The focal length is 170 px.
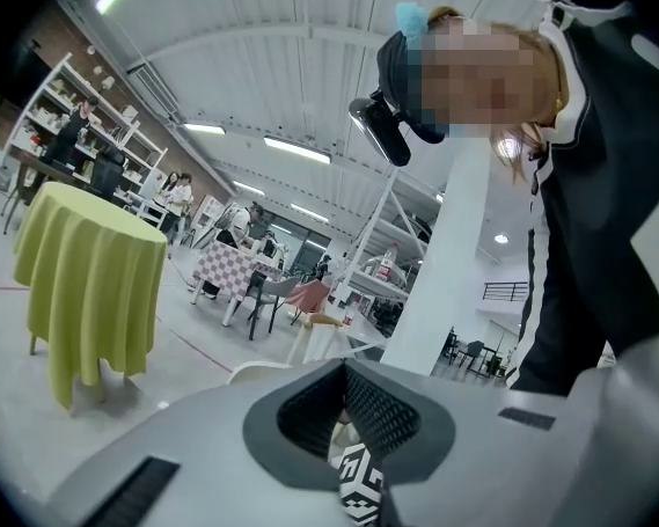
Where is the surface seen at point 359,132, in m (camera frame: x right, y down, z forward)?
(0.401, -1.848, 2.137)

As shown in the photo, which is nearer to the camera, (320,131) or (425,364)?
(425,364)

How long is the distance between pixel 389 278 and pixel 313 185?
353.6 centimetres

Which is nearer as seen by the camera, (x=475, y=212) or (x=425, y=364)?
(x=425, y=364)

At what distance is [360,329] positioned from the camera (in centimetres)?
139.1

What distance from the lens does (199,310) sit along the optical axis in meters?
1.626

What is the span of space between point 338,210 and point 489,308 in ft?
22.683

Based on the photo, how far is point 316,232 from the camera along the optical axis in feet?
16.642

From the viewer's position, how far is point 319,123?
225.4 cm

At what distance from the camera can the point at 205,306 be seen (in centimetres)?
180.6

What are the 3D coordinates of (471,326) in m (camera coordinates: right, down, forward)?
(5.873, 2.531, 5.679)

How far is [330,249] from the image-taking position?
16.367 feet

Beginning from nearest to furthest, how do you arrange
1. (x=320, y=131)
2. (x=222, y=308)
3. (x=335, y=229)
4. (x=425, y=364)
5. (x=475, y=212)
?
(x=425, y=364) → (x=475, y=212) → (x=222, y=308) → (x=320, y=131) → (x=335, y=229)

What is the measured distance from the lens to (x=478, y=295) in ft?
19.234

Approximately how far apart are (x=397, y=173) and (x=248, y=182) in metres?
4.927

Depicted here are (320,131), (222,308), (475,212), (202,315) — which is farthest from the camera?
(320,131)

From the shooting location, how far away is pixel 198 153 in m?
4.008

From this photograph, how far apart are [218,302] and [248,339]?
89.0cm

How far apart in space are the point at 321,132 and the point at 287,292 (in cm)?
246.3

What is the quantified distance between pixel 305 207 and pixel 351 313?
4.165 meters

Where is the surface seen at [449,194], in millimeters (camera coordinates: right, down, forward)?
(934, -560, 1158)

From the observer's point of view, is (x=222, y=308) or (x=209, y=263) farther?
(x=222, y=308)

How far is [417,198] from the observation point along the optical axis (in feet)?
4.657
